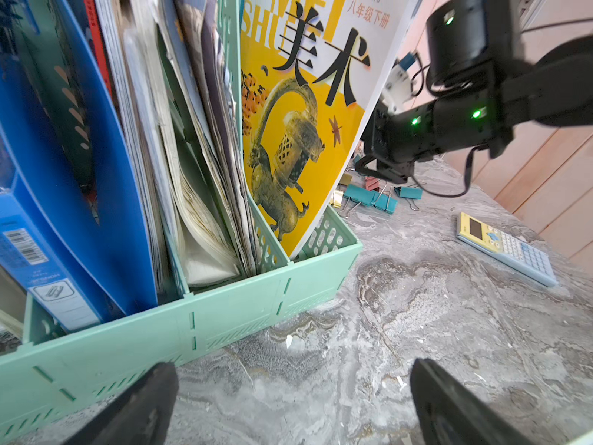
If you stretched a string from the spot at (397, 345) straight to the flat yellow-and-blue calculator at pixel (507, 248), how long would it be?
31.7 centimetres
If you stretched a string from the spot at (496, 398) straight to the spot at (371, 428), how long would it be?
15.2 centimetres
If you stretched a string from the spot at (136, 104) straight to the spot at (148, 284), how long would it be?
10.0 centimetres
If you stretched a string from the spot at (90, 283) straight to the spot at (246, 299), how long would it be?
9.9 centimetres
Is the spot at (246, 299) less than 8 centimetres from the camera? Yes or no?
no
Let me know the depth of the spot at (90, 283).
14.7 centimetres
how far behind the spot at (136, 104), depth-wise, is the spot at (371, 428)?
8.4 centimetres
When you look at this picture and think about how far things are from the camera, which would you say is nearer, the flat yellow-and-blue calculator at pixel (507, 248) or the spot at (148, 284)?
the spot at (148, 284)
